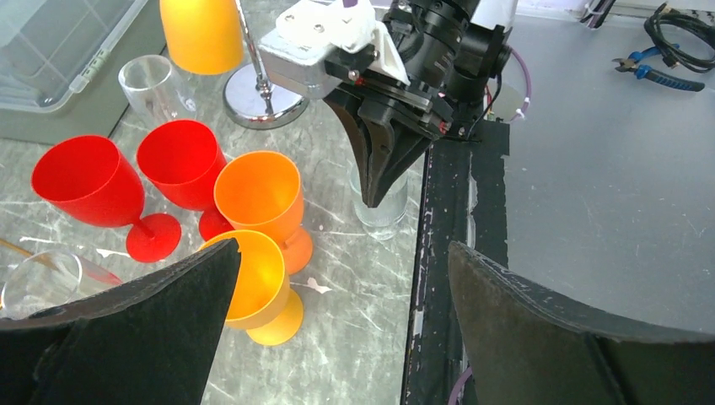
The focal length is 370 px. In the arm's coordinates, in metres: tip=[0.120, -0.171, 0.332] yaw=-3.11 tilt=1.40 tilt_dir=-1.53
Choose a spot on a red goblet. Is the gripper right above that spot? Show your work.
Red goblet: pixel (85, 180)
Going straight down, the gripper lands at: (355, 355)
Offset right in the picture ≈ -0.302 m
Offset up in the picture ≈ 0.159 m
Picture right, in the arm's axes = (cos(yaw), sin(yaw)) = (cos(-3.11), sin(-3.11)) = (-1.000, -0.032)
Picture up, in the arm's axes = (-sin(yaw), cos(yaw)) = (0.032, -1.000)
Move = offset right * picture right + offset up * picture up = -0.302 * (-1.000, -0.032) + 0.159 * (0.032, -1.000) = (0.307, -0.149) m
Goal = tip + move = (0.120, -0.171) + (0.307, -0.149) = (0.427, -0.320) m
Length of the move = sqrt(0.307^2 + (-0.149)^2) = 0.341 m
Lined up (within 0.02 m)? 0.341 >= 0.02, so no
